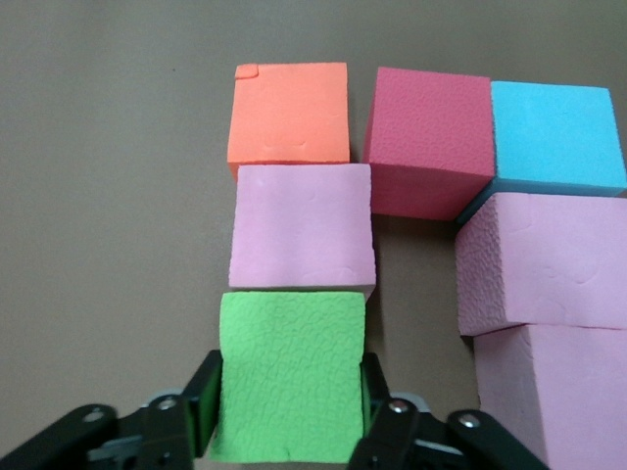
Could you tell me whether the pink block seen at (301,224) would fit into a gap 0.04 meters wide? -> Nope
Estimate the distance from the camera to the green block seen at (289,376). In meters, please. -> Approximately 0.145 meters
Let me know the depth of the pink block seen at (301,224). In meters, please. -> Approximately 0.170 meters
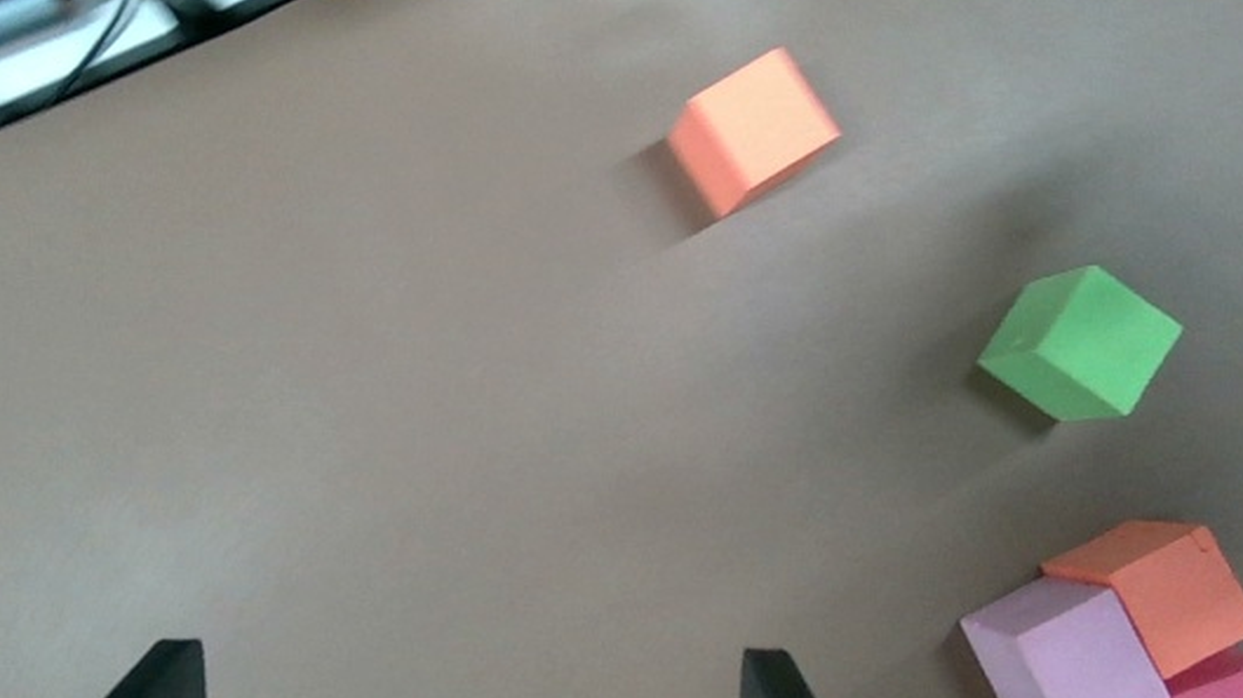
Could you tell me whether the green block would fit into a gap 0.04 meters wide? -> Nope
Estimate the distance from the camera to the green block. In meters, please. -> Approximately 0.488 meters
Let me know the depth of the coral-orange cube. In meters, please. -> Approximately 0.494 meters
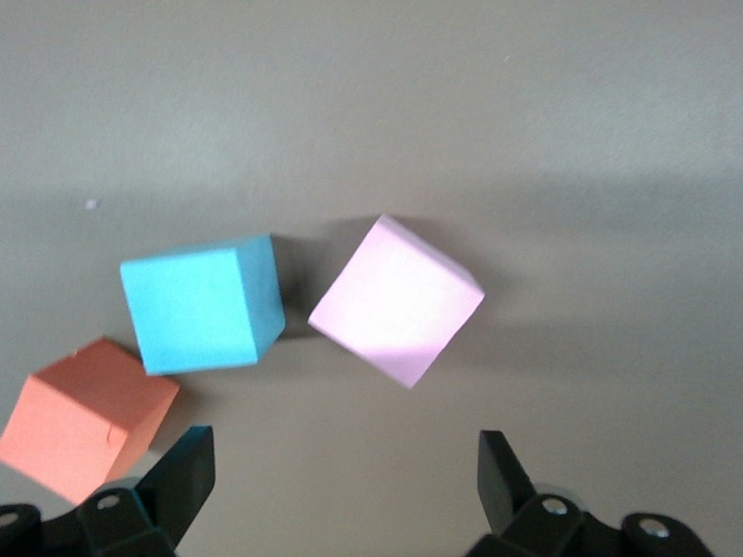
Could you tell me whether the light blue block seen at (199,304) would fit into a gap 0.1 meters wide? -> Yep
Estimate the distance from the camera to the pink block seen at (398,299). In meters, please. -> Approximately 0.214 meters
Let me know the depth of the light blue block seen at (199,304). In meters, please. -> Approximately 0.224 meters
